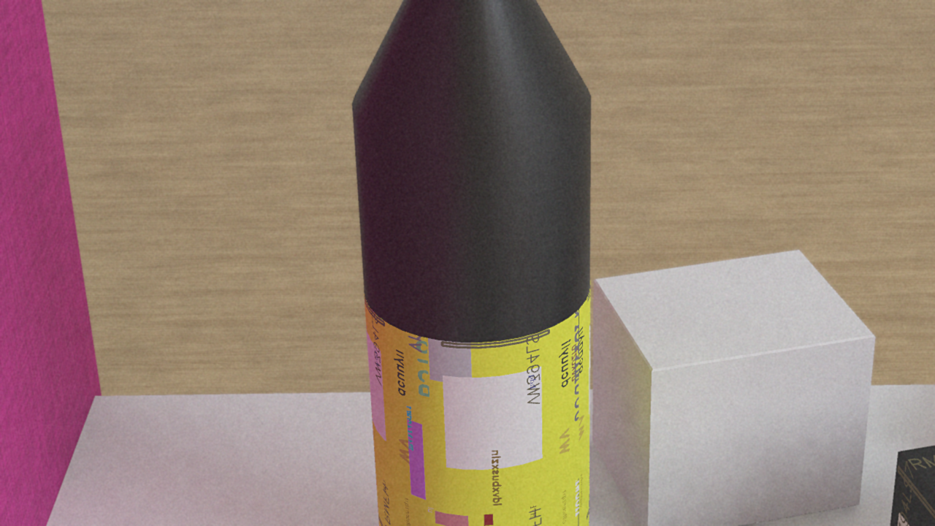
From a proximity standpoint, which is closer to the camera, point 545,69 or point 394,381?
point 545,69

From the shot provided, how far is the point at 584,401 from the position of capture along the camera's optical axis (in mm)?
690

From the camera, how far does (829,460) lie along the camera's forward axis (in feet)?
2.594

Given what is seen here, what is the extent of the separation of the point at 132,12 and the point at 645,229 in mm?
1221

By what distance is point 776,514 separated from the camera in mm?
798

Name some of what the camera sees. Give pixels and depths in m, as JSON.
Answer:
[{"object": "box", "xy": [730, 391], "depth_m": 0.759}]

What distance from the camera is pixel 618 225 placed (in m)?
2.369

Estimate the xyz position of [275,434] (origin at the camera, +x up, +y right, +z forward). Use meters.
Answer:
(-0.085, -0.095, 0.873)

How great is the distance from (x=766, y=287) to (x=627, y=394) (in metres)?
0.083

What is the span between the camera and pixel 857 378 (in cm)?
77.2

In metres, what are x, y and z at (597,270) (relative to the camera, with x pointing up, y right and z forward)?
(-0.010, 0.167, 2.261)

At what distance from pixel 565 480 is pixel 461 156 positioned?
15.3 cm

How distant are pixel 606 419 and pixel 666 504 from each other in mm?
62

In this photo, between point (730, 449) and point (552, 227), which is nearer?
point (552, 227)

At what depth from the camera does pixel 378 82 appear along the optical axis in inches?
24.65

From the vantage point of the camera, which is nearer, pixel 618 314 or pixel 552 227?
pixel 552 227

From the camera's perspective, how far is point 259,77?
9.389 ft

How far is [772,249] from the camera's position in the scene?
2297 millimetres
